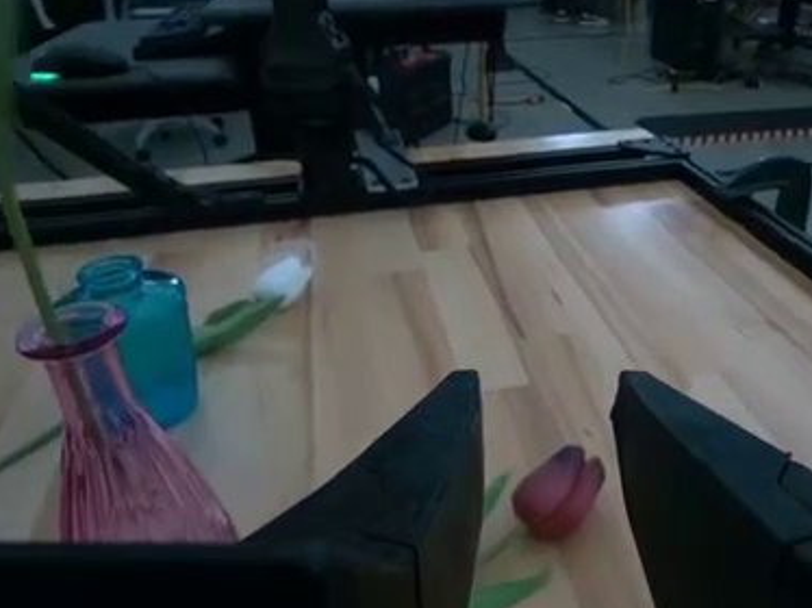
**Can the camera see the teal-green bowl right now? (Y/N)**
N.

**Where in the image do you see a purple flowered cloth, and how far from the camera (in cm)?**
No purple flowered cloth in view.

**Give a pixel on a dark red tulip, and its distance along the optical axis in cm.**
[559, 491], 32.8 centimeters

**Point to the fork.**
Not in this picture.

